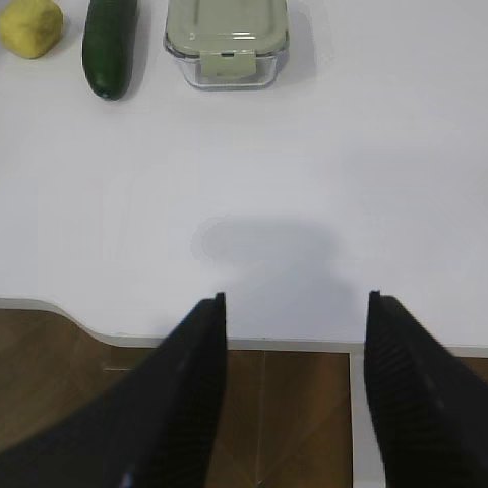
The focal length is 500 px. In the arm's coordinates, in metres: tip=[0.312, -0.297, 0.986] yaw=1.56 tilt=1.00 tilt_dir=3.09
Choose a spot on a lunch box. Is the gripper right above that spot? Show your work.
Lunch box: at (225, 42)
Going straight down, the gripper lands at: (269, 457)
Offset right in the image ≈ -0.042 m
Offset up in the image ≈ 0.309 m
Image right, in the arm's axes = (cos(yaw), sin(yaw)) = (cos(1.56), sin(1.56)) = (0.011, 1.000)
Image up, in the arm's axes = (-sin(yaw), cos(yaw)) = (-1.000, 0.011)
Move = offset right * image right + offset up * image up = -0.042 * (0.011, 1.000) + 0.309 * (-1.000, 0.011) = (-0.309, -0.039) m
Goal = tip + move = (0.312, -0.297) + (-0.309, -0.039) = (0.003, -0.336) m
Length of the move = sqrt((-0.309)^2 + (-0.039)^2) = 0.311 m
Lined up (within 0.02 m)? 0.311 >= 0.02, so no
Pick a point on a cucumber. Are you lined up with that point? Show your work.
Cucumber: at (110, 43)
Going straight down, the gripper lands at: (269, 457)
Offset right in the image ≈ -0.146 m
Offset up in the image ≈ 0.336 m
Image right, in the arm's axes = (cos(yaw), sin(yaw)) = (cos(1.56), sin(1.56)) = (0.011, 1.000)
Image up, in the arm's axes = (-sin(yaw), cos(yaw)) = (-1.000, 0.011)
Move = offset right * image right + offset up * image up = -0.146 * (0.011, 1.000) + 0.336 * (-1.000, 0.011) = (-0.338, -0.142) m
Goal = tip + move = (0.312, -0.297) + (-0.338, -0.142) = (-0.026, -0.439) m
Length of the move = sqrt((-0.338)^2 + (-0.142)^2) = 0.367 m
Lined up (within 0.02 m)? 0.367 >= 0.02, so no
